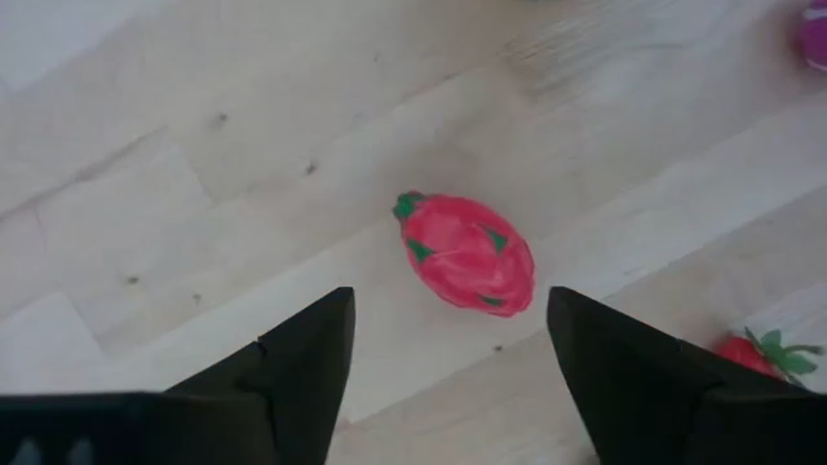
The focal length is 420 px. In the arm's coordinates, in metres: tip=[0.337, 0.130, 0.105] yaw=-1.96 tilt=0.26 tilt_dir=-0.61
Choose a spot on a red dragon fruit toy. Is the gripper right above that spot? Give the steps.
Red dragon fruit toy: at (467, 253)
Going straight down, the gripper lands at: (431, 264)
Gap right in the picture ~ 0.015 m
Gap up in the picture ~ 0.005 m
Picture right, in the arm's axes = (cos(yaw), sin(yaw)) = (cos(-1.96), sin(-1.96)) = (-0.379, -0.925)
Picture up, in the arm's axes = (-sin(yaw), cos(yaw)) = (0.925, -0.379)
Move = gap right * picture right + gap up * picture up = 0.015 * (-0.379, -0.925) + 0.005 * (0.925, -0.379) = (-0.001, -0.016) m
Target = tip + move = (0.337, 0.130) + (-0.001, -0.016) = (0.336, 0.114) m
Distance to move = sqrt((-0.001)**2 + (-0.016)**2) = 0.016 m
Lined up (within 0.02 m)? 0.016 < 0.02, so yes
